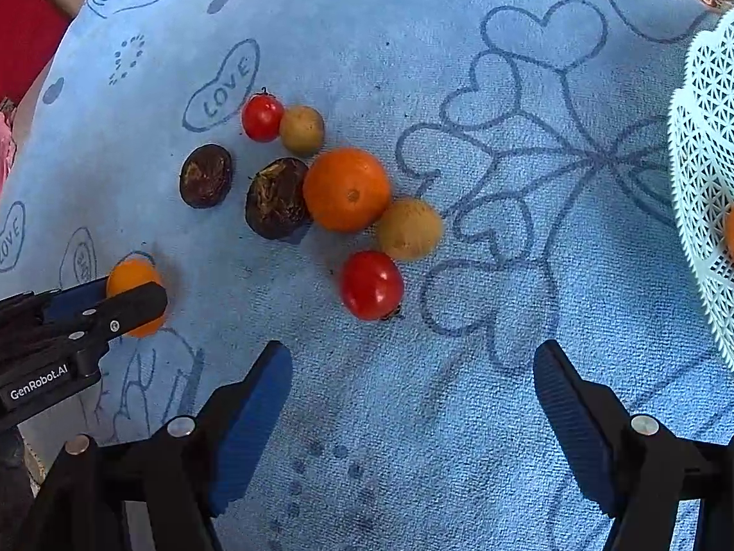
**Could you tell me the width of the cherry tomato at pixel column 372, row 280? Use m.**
0.025 metres

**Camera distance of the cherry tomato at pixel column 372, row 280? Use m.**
0.156 metres

